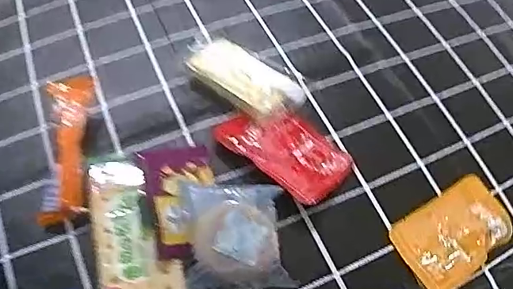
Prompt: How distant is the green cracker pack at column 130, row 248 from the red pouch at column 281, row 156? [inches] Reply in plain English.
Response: About 4.7 inches apart.

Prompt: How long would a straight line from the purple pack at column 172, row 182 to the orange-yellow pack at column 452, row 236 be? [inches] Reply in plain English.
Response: roughly 7.5 inches

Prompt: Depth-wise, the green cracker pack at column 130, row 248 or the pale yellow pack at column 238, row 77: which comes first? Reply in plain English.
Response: Looks like the green cracker pack.

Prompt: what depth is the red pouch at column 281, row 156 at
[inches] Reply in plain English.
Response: About 13.0 inches from the camera.

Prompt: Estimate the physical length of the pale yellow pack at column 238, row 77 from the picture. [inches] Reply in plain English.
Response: It comes to about 3.5 inches.

